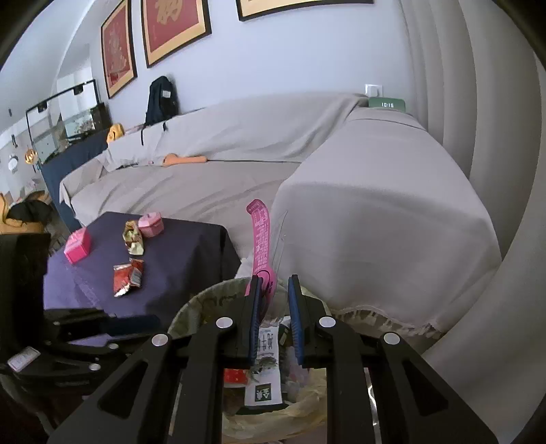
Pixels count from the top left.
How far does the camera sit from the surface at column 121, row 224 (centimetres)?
52.1 centimetres
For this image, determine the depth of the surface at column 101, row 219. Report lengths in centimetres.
59.2 centimetres
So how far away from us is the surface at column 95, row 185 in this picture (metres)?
1.210 metres
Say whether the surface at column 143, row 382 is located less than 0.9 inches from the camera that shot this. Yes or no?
no
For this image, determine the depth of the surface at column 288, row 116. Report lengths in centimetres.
77.8 centimetres
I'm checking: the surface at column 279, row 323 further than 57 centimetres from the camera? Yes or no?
no
